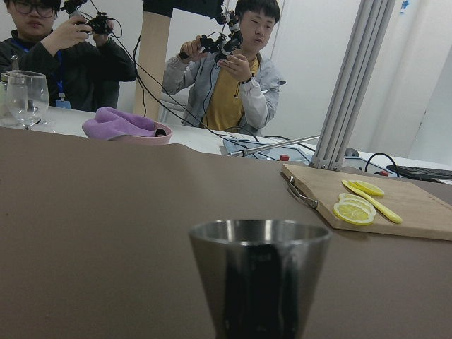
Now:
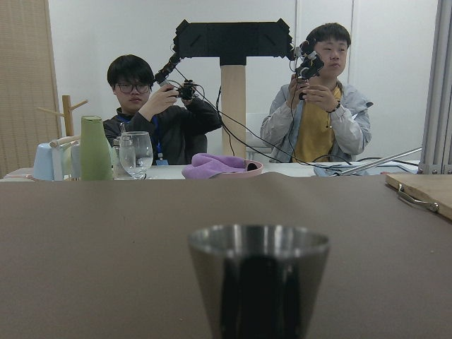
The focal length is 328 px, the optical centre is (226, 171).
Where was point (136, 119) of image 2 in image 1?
[37, 51]
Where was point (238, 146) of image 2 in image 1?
[151, 102]
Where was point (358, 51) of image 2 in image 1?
[285, 27]
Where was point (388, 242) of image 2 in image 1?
hidden
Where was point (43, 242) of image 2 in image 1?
out of view
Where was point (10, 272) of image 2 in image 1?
out of view
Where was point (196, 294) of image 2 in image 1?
[73, 284]
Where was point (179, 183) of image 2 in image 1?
[73, 142]
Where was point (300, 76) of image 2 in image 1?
[225, 43]
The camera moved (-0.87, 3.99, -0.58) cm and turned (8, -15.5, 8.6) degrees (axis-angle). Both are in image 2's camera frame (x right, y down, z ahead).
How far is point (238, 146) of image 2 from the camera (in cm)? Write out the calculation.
Same point in image 1: (151, 102)
Lens distortion: small
With the camera's turn undone = (151, 102) rotated by (-8, 15.5, -8.6) degrees = (236, 155)
Shift in y = 155 - 146 = 9 px, too small to triangulate
Estimated depth ≈ 128.3 cm
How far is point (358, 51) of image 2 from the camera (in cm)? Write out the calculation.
Same point in image 1: (285, 27)
Lens distortion: small
With the camera's turn undone = (285, 27) rotated by (-8, 15.5, -8.6) degrees = (357, 56)
Shift in y = 56 - 51 = 5 px, too small to triangulate
Estimated depth ≈ 248.6 cm
